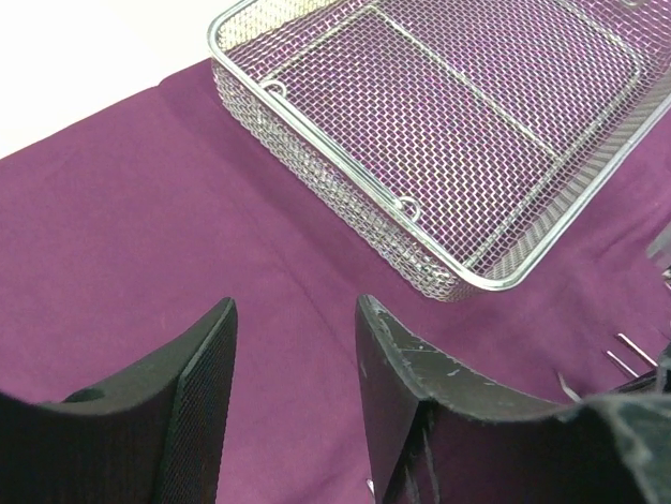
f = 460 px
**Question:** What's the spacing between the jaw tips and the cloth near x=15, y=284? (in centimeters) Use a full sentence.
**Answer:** The cloth is located 23.1 cm from the end effector's fingertips.

